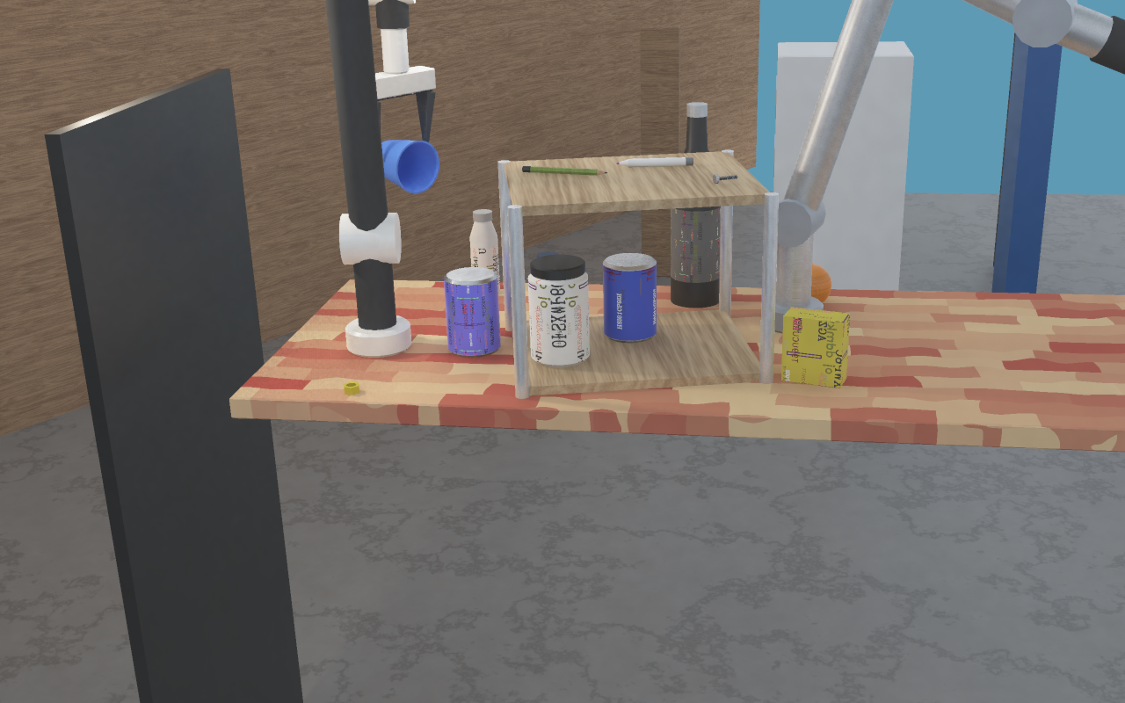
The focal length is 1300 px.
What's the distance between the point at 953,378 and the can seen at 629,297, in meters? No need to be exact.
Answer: 0.4
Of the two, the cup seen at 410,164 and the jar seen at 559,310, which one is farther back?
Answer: cup
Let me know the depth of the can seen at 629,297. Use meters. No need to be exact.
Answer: 1.8
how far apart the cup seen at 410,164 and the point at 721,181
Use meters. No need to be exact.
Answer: 0.7
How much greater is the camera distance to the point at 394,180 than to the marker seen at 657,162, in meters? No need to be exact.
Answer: 0.4
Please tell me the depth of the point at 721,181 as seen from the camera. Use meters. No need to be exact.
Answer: 1.7
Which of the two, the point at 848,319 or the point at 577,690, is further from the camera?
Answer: point at 577,690
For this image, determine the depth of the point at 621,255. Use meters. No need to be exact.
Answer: 1.8
